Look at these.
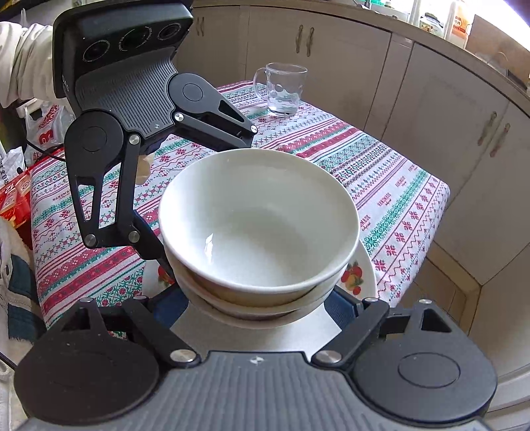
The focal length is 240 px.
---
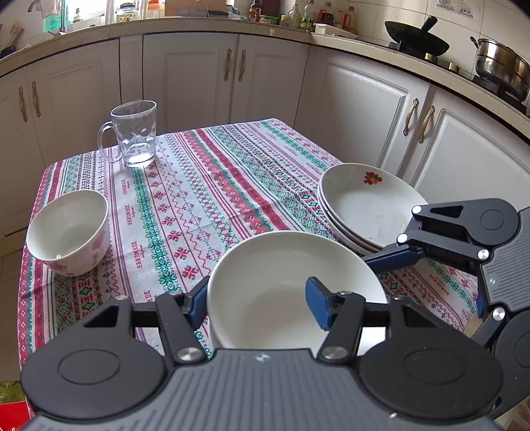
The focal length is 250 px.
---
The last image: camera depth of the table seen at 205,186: 13.8 in
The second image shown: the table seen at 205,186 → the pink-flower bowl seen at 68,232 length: 8.1 in
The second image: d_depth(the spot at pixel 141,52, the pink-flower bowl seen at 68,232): 16.1 in
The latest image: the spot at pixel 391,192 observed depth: 14.0 in
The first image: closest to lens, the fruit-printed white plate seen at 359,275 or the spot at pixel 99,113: the spot at pixel 99,113
